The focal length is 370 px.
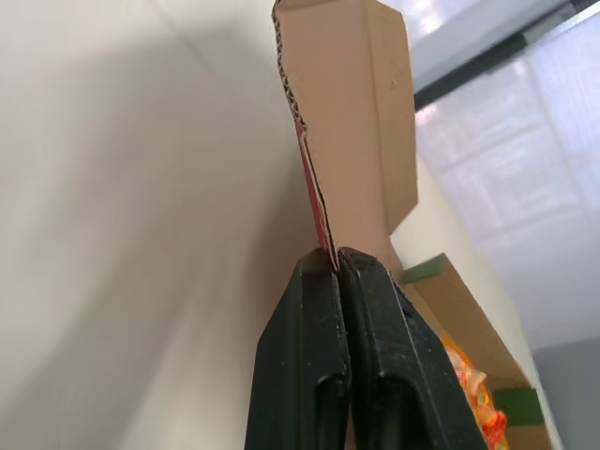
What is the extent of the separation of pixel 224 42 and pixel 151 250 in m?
0.195

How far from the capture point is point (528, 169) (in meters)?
0.797

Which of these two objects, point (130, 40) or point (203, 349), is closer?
point (203, 349)

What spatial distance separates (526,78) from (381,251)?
1.929ft

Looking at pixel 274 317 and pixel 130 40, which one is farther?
pixel 130 40

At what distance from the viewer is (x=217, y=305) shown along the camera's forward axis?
169mm

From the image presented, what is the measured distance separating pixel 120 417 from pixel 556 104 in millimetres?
870

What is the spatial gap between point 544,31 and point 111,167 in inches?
29.51

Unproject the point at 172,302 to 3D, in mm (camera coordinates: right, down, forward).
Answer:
(-52, 30, 151)

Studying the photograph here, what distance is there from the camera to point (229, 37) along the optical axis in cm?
29.0

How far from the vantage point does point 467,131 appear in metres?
0.778

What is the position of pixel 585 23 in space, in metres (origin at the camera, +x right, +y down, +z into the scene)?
(0.481, -0.345, 0.641)

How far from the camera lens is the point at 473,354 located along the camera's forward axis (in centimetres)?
41.2

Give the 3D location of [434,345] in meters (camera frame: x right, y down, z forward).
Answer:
(0.023, 0.020, 0.065)

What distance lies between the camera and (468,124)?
771 millimetres

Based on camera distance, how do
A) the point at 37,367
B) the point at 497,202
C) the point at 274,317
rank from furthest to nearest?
the point at 497,202 → the point at 37,367 → the point at 274,317

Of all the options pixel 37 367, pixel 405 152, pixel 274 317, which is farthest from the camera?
pixel 405 152

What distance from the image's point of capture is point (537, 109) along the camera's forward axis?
734 millimetres

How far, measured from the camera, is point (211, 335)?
0.159 m

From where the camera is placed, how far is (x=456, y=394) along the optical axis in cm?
5.9

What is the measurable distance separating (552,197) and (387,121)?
2.337 ft

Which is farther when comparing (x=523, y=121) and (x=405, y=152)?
(x=523, y=121)

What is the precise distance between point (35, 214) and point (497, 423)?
0.382 m
